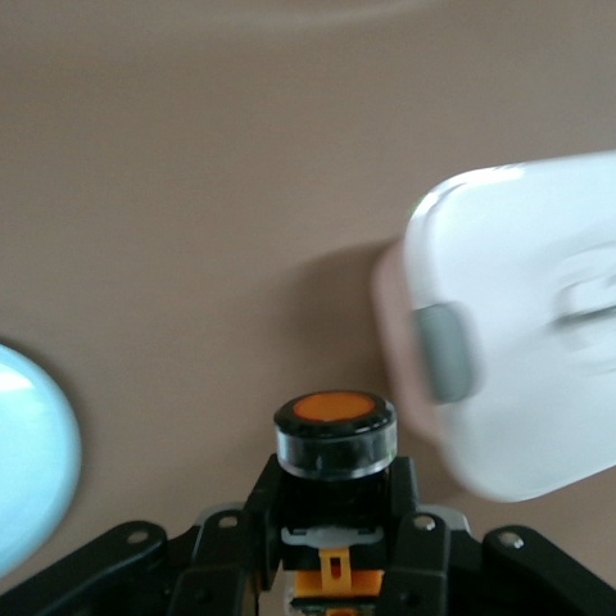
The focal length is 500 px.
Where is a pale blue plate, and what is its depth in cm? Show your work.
Pixel: (16, 429)
Edge pixels: (17, 353), (17, 565)
Apparent size = 565 − 353 = 212 px
True size ≈ 15.3 cm
Depth = focal length × true size ÷ apparent size = 500 × 15.3 ÷ 212 = 36.1 cm
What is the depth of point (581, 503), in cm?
54.8
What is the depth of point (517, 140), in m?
0.55
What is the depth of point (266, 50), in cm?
45.8
